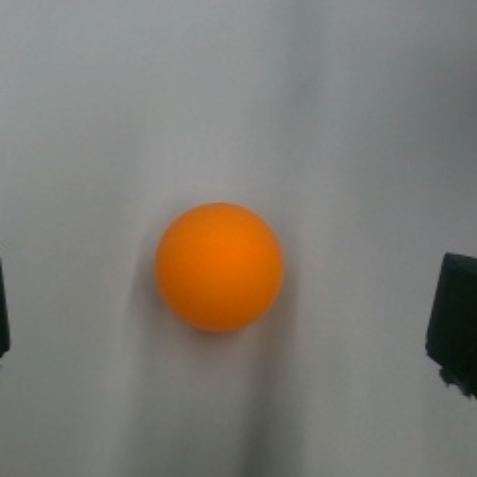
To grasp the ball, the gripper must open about 39 millimeters.
